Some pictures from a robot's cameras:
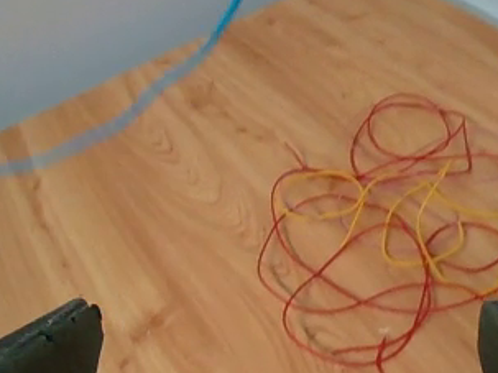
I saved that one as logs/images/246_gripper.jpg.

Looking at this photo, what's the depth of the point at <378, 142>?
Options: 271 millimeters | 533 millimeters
533 millimeters
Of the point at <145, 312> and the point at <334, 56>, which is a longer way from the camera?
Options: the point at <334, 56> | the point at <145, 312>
the point at <334, 56>
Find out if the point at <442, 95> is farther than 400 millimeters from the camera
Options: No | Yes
Yes
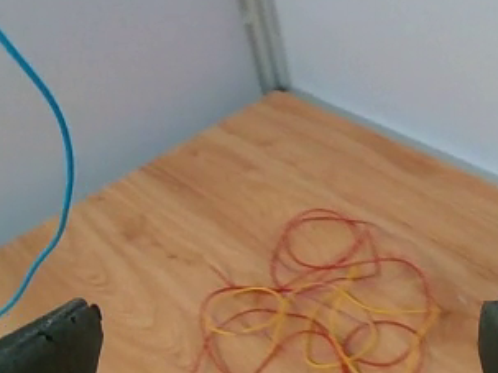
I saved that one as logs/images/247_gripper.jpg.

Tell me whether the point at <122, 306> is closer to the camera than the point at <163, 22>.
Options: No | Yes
Yes
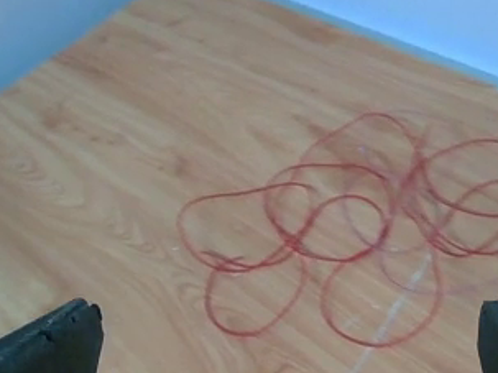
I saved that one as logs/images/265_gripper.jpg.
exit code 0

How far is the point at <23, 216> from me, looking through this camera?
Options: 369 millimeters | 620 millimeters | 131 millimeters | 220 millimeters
620 millimeters
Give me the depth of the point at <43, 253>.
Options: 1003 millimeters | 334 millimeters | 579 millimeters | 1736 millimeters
579 millimeters
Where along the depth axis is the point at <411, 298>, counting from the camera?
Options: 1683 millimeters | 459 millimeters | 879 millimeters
459 millimeters
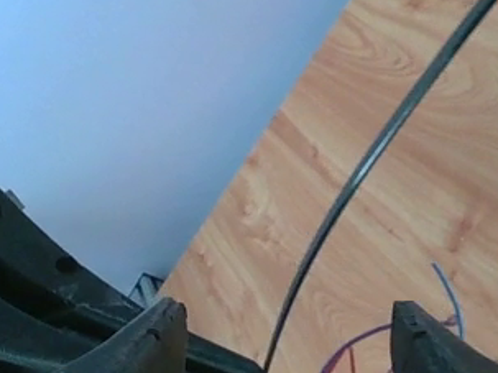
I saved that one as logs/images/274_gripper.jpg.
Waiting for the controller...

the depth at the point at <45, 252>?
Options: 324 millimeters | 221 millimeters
221 millimeters
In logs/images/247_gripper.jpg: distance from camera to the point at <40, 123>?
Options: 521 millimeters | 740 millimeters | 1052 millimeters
740 millimeters
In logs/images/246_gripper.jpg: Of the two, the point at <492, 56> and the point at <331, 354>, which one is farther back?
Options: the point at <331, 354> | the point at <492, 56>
the point at <492, 56>
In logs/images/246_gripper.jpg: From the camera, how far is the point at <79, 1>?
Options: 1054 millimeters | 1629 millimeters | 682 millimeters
682 millimeters
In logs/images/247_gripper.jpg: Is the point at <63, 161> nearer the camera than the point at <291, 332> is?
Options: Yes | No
No
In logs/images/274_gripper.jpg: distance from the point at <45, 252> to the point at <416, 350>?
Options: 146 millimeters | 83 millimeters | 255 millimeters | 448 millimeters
146 millimeters
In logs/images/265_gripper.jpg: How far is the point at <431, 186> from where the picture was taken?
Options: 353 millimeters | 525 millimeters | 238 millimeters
525 millimeters
